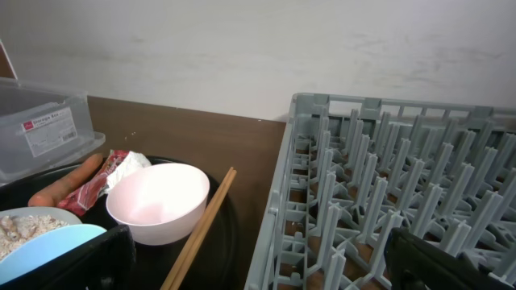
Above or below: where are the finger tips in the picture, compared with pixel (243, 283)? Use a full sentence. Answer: In the picture, the finger tips are above pixel (243, 283).
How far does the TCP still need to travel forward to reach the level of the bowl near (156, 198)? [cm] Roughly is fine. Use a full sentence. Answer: Looking down the gripper's axis, the fingertips are behind the bowl near (156, 198) by 23 cm.
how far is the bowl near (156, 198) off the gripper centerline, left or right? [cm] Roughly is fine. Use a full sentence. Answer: The off-center distance of the bowl near (156, 198) from the gripper centerline is 14 cm left.
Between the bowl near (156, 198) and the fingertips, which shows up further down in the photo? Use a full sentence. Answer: The fingertips are further down in the photo.
